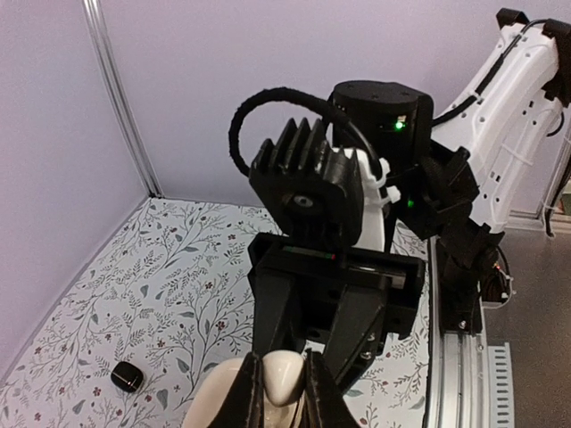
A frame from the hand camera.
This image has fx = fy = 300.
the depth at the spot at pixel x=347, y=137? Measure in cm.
Depth: 12.1 centimetres.

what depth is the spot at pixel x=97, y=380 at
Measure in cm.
Approximately 38.3 centimetres.

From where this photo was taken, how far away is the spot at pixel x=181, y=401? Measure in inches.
Around 14.1 inches.

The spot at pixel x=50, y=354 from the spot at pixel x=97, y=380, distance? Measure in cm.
The distance is about 14.3 centimetres.

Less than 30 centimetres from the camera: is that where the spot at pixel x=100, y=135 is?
No.

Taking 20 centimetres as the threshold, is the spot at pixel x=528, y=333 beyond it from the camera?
Yes.

